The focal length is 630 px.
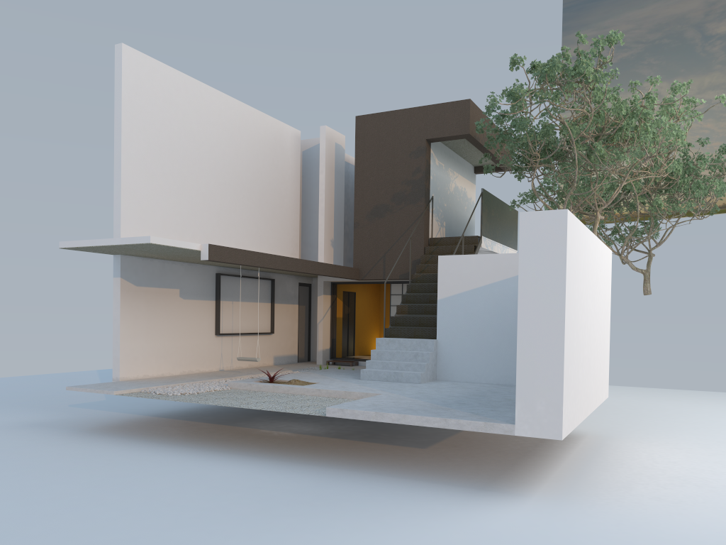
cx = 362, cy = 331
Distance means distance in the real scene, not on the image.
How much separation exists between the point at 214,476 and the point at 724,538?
204 inches

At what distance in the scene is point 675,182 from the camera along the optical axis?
16.2 metres

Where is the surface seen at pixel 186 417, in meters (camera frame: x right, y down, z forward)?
(-3.21, 1.56, 11.35)

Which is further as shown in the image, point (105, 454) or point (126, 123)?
point (126, 123)

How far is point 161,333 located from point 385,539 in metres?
7.72

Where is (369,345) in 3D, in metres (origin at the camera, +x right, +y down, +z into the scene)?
(0.17, 0.38, 17.50)

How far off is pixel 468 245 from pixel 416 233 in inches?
47.9

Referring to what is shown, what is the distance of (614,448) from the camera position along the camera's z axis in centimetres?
924

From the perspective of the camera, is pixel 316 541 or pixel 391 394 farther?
pixel 391 394

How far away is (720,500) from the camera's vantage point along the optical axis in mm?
6591

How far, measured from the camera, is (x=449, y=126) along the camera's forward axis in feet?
43.9

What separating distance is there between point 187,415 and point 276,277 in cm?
451

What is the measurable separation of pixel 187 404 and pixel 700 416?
10413mm

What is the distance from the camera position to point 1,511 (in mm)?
5855

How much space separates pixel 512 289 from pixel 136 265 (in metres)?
6.59

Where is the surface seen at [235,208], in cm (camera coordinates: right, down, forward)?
(-274, -264, 1350)

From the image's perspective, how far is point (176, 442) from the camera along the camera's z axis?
9133 millimetres

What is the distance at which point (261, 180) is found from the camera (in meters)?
14.3

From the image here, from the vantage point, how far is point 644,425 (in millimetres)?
11313

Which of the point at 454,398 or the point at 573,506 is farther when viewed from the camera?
the point at 454,398

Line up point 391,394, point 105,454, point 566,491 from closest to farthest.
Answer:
point 566,491
point 105,454
point 391,394

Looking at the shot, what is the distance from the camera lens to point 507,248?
15.5 m

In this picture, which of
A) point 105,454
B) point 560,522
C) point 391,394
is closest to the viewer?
point 560,522
